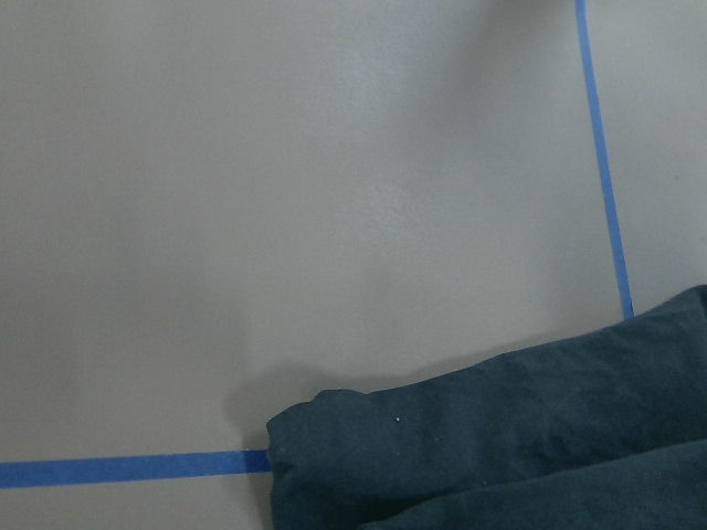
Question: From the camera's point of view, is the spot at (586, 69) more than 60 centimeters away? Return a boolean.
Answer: False

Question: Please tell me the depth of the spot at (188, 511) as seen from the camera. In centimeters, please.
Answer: ~22.3 centimeters.

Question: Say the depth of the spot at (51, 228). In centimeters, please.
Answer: ~23.2 centimeters.

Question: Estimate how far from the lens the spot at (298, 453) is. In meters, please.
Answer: ~0.232 meters.

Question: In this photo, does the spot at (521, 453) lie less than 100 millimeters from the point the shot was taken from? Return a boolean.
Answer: False

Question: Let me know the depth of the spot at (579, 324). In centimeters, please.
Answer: ~32.2 centimeters.

